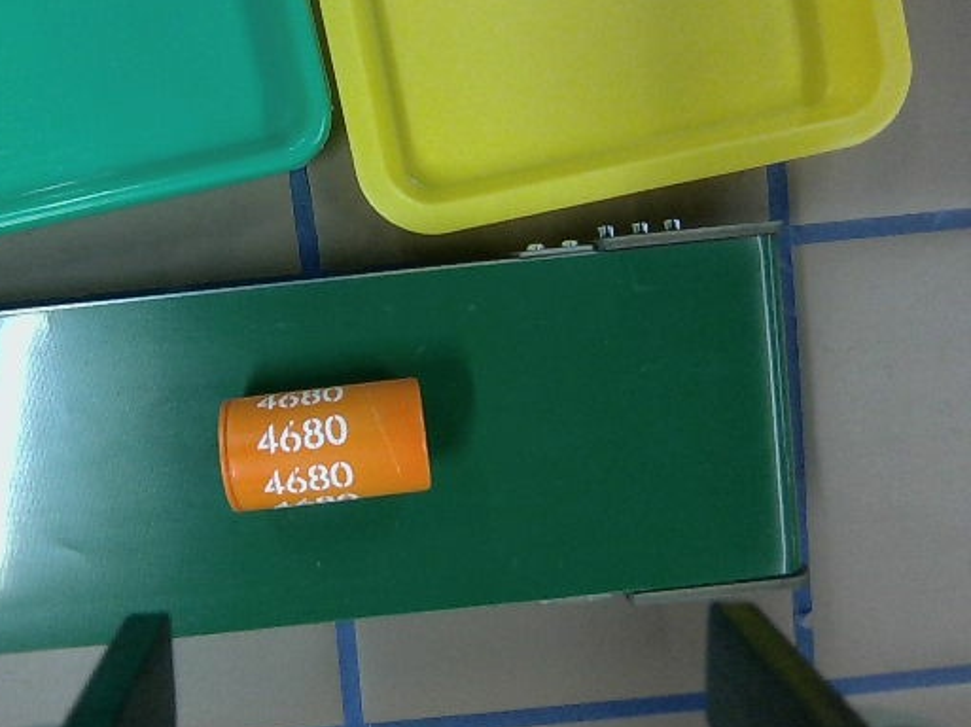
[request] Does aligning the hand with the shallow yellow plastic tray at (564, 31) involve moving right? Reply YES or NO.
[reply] YES
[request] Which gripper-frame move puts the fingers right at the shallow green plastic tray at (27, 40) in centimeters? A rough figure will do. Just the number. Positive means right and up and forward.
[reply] -18, +16, +29
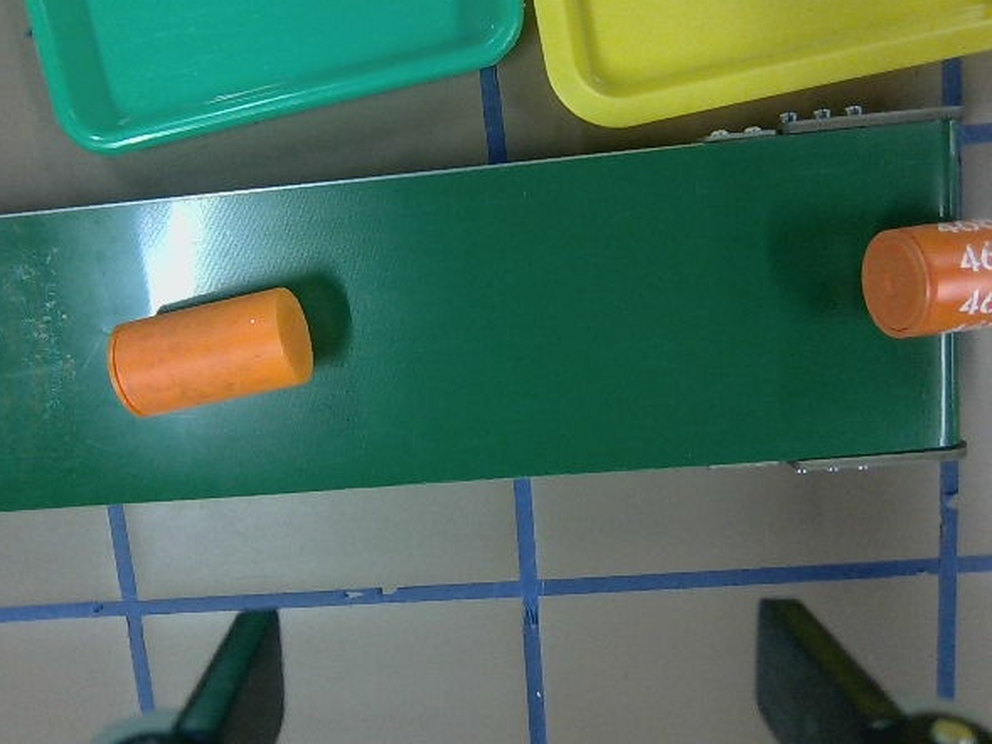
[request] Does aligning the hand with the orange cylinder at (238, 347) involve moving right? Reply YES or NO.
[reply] NO
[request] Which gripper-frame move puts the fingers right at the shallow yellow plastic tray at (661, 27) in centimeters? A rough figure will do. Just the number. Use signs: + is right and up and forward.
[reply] +9, +19, +27
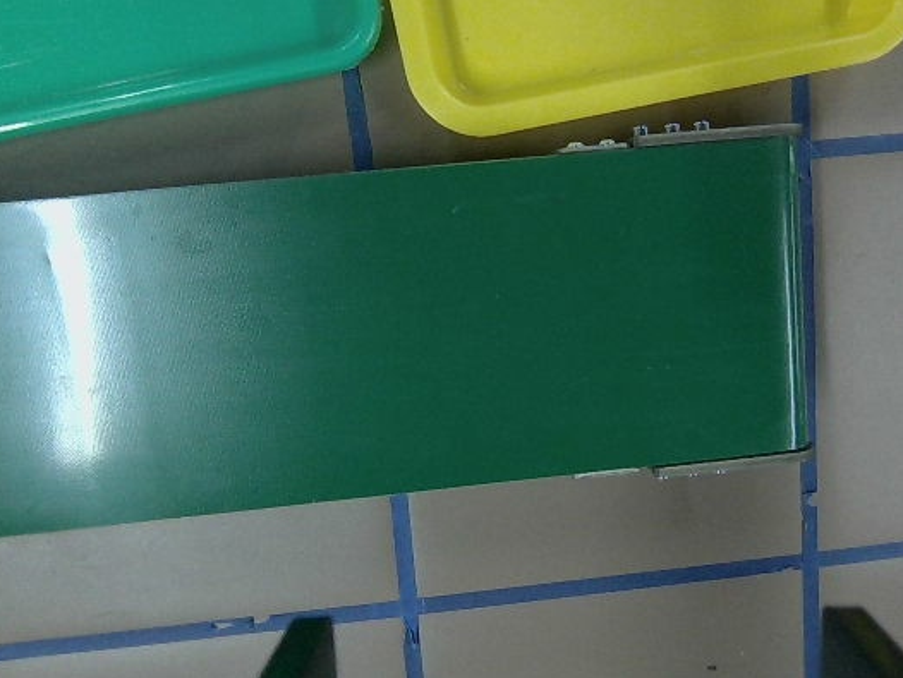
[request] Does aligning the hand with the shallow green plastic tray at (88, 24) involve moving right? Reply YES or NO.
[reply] NO
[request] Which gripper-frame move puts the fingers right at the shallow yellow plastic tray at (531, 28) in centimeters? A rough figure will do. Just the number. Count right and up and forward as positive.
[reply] +0, +19, +27
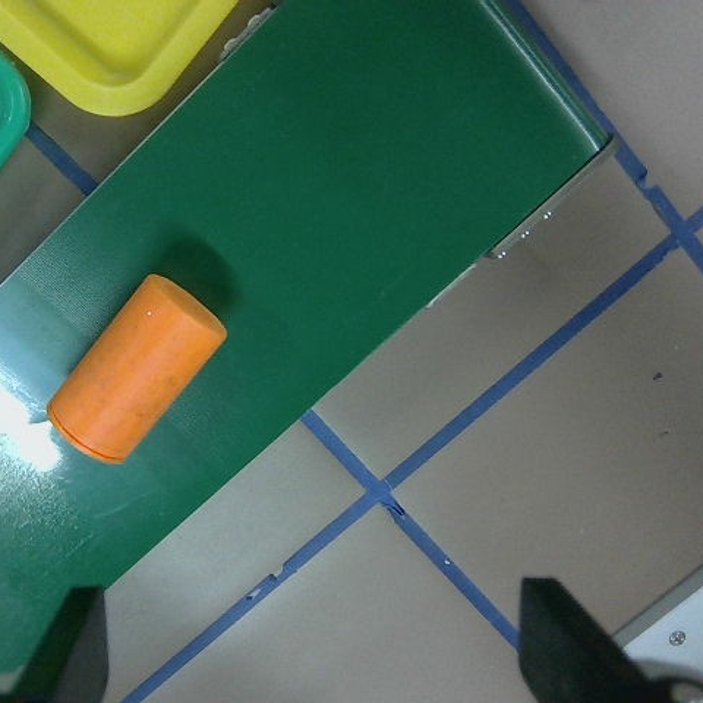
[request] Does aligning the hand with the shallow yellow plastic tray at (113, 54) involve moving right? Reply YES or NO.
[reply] NO
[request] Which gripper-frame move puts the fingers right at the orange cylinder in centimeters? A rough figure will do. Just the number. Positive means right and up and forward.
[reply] -6, +5, +15
